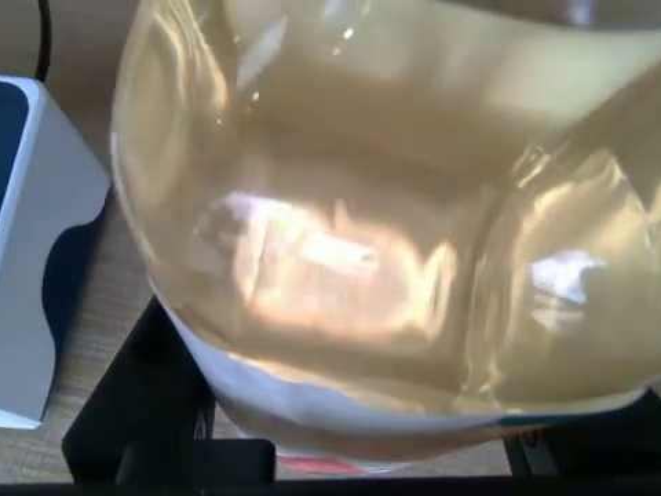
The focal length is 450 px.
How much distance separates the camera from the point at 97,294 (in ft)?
0.649

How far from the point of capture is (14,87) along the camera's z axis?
5.98 inches

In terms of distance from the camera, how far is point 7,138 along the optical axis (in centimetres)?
14.7

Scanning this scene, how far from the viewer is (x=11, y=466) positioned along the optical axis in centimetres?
16.6

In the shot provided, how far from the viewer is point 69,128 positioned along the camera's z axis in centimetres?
16.7
